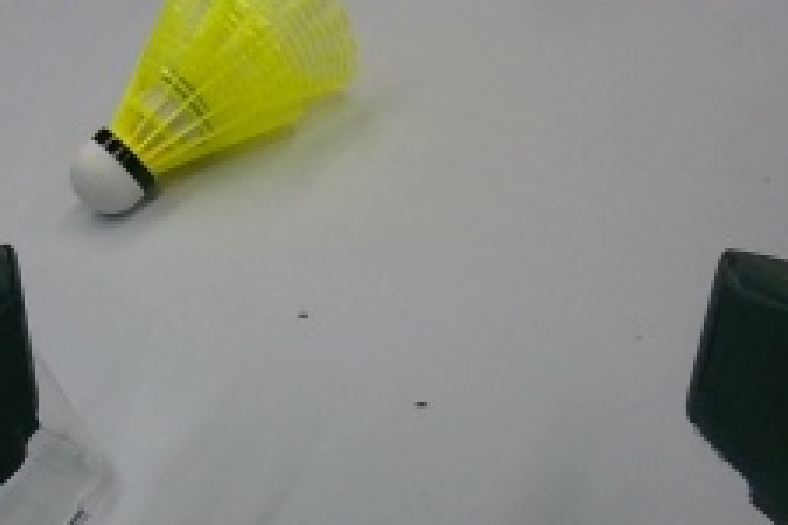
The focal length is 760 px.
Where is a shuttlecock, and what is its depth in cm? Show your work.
Position in the image: (253, 50)
Edge pixels: (160, 16), (235, 142)
Span in the image = √((235 - 160)² + (142 - 16)²) = 147 px
Real span ≈ 5.0 cm
Distance = focal length × real span / span in the image = 760 × 5.0 / 147 = 25.9 cm
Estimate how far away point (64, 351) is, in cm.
23.2
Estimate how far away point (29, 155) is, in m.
0.319
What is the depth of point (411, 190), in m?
0.255
